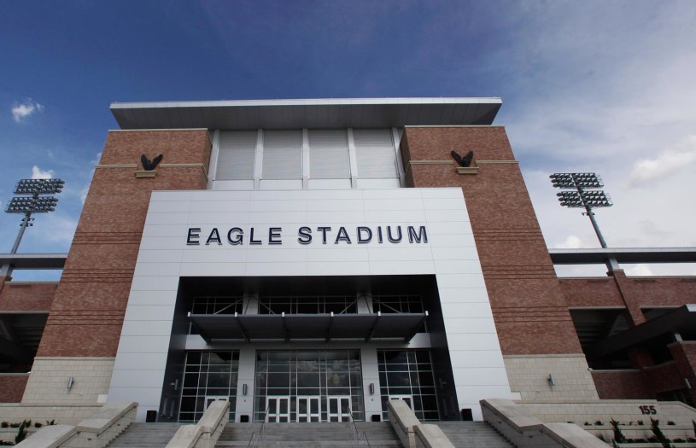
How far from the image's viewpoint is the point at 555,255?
35293mm

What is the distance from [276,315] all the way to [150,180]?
13152 mm

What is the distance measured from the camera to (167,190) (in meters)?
27.6

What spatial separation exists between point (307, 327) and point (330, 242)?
483 cm

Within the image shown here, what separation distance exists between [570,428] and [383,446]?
239 inches

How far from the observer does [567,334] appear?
25.9 meters

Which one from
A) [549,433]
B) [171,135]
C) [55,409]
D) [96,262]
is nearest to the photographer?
[549,433]

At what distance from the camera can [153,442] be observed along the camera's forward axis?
57.6 ft

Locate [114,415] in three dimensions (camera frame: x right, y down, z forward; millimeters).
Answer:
(-9791, 7922, 18820)

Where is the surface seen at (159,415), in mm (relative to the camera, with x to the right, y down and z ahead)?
(-9052, 9016, 21643)

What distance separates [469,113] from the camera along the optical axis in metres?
35.1

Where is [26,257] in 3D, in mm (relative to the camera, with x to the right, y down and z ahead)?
(-23352, 2363, 31346)

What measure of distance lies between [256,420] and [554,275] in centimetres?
1840

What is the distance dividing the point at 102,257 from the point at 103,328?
170 inches

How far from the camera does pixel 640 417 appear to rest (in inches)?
868

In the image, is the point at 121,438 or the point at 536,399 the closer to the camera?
the point at 121,438

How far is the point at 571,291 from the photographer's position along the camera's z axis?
32892mm

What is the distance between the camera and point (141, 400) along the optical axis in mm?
21606

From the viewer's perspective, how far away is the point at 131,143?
99.9ft

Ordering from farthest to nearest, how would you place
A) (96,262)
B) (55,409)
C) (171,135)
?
1. (171,135)
2. (96,262)
3. (55,409)

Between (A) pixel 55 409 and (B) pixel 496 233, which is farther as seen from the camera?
(B) pixel 496 233

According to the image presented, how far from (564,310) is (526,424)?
10.5 metres
